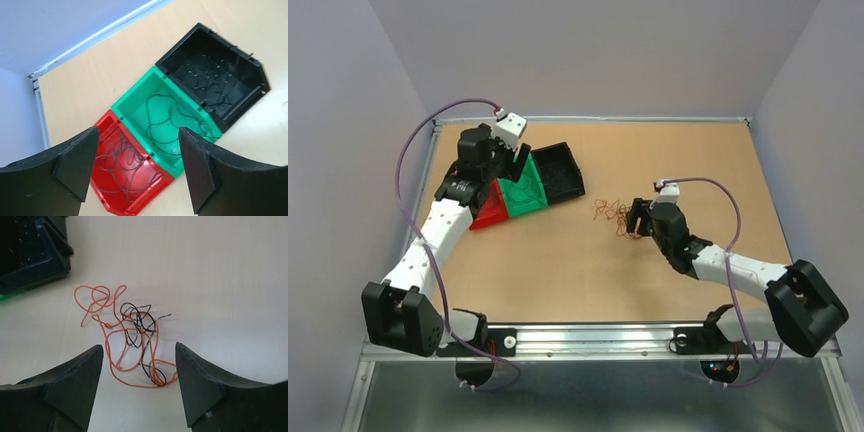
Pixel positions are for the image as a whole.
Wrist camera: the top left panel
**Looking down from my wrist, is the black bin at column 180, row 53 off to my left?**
No

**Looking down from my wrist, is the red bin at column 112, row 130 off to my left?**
Yes

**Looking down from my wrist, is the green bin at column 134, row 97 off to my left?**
Yes

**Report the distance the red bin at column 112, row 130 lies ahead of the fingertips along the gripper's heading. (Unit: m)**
Roughly 0.135 m ahead of the tips.

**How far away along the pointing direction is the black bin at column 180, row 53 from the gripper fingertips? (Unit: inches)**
Roughly 9.3 in ahead of the tips.

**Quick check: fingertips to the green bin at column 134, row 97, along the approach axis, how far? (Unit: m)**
Looks like 0.170 m.

